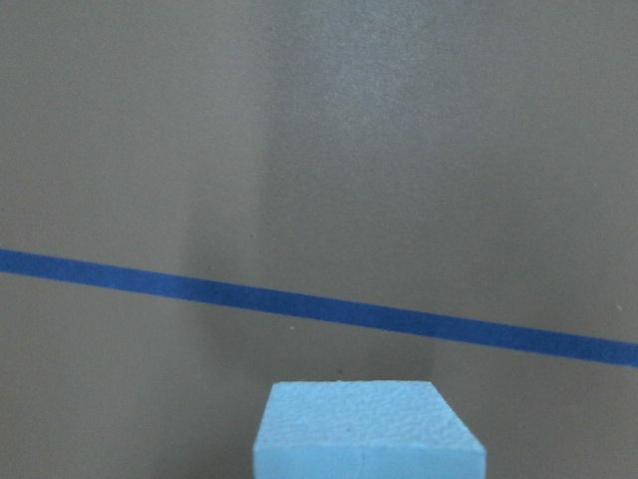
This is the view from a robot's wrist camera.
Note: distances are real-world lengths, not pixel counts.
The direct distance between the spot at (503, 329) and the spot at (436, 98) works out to 0.106 meters.
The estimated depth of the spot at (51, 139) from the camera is 0.208 meters.
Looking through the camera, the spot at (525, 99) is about 0.204 meters away.
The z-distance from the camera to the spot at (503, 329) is 0.200 meters.
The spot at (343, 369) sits 0.201 meters from the camera.
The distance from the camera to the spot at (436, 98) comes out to 0.205 meters.
